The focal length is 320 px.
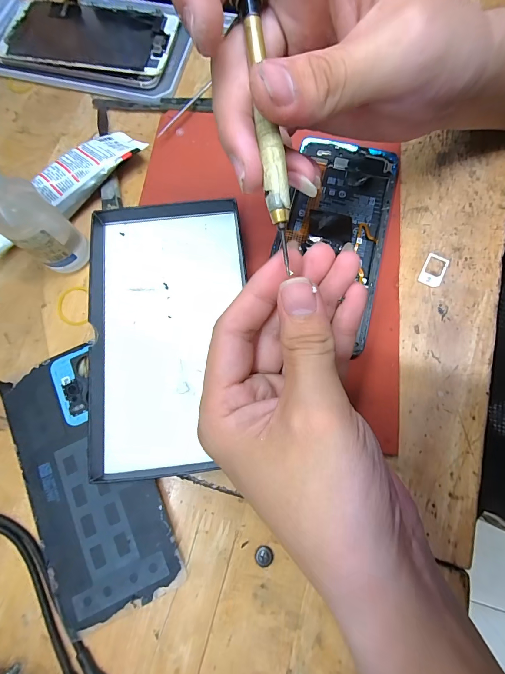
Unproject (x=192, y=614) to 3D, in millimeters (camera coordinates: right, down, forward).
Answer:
(-34, 159, 190)

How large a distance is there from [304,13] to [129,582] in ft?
0.955

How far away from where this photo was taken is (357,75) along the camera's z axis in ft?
0.367

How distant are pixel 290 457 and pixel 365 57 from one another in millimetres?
145

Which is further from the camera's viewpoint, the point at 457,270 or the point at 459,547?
the point at 457,270

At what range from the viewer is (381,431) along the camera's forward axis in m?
0.203

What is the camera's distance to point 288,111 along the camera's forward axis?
0.114 m

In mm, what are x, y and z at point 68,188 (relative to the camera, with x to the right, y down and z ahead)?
(-134, -108, 229)

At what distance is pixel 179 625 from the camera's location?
189mm

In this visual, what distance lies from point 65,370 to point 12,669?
0.537 feet

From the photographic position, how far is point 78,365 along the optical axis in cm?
21.8

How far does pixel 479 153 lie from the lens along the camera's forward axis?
251 mm

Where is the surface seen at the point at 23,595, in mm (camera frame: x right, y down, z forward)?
(-134, 151, 194)

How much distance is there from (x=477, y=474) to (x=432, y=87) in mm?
212

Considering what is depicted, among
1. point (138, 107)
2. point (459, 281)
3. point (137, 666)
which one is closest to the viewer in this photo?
point (137, 666)

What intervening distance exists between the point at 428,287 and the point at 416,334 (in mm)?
37

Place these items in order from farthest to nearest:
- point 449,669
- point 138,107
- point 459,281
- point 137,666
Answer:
point 138,107
point 459,281
point 137,666
point 449,669

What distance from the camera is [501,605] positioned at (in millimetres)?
825

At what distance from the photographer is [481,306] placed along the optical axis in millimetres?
224

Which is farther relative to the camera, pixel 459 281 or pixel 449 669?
pixel 459 281

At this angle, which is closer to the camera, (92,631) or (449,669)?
(449,669)

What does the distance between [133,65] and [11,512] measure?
0.355 meters

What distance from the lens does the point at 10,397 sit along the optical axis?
0.210 meters
